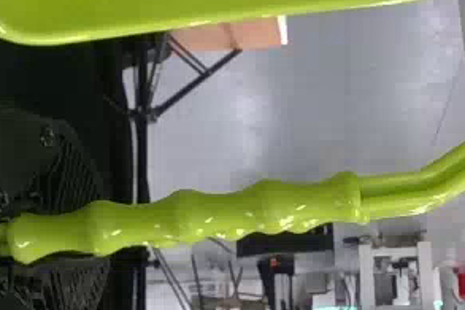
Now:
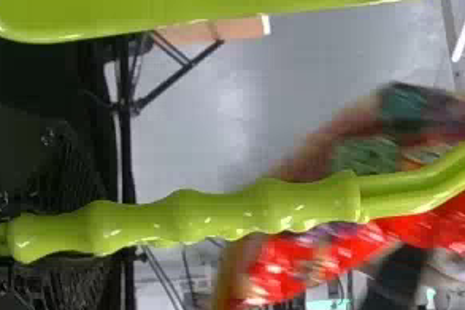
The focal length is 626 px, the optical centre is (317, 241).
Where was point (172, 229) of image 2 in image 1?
moved
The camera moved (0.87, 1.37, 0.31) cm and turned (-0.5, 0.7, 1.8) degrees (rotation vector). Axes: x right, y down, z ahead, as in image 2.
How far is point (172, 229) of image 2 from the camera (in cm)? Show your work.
In image 1: it moved, so can't triangulate
Depth by eye ≈ 13.9 cm
